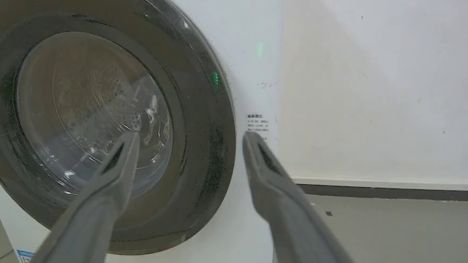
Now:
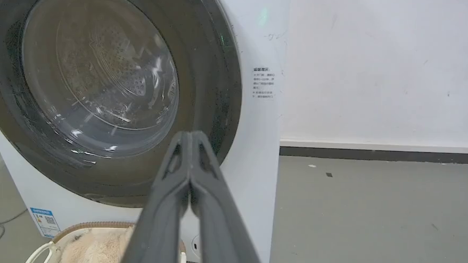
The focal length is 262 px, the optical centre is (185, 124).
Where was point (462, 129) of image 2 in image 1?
[460, 165]
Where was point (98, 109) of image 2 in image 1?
[92, 149]
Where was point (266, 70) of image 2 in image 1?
[260, 117]
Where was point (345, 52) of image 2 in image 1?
[339, 90]
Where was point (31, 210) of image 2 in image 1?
[17, 252]
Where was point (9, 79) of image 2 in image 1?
[3, 119]
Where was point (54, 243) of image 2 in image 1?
out of view
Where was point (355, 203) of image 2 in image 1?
[357, 245]
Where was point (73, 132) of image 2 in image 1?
[66, 173]
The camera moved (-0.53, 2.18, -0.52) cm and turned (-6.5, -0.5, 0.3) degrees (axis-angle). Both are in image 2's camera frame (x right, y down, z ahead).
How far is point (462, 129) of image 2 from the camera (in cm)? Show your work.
Match in image 1: (460, 165)
Lens distortion: too large to triangulate
Depth by eye ≈ 80.8 cm
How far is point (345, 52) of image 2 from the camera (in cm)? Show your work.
Match in image 1: (339, 90)
Lens distortion: small
With the camera's turn undone = (339, 90) rotated by (6.5, 0.5, -0.3) degrees = (345, 58)
Shift in y = 58 − 52 = 6 px, too small to triangulate
Depth by eye ≈ 78.8 cm
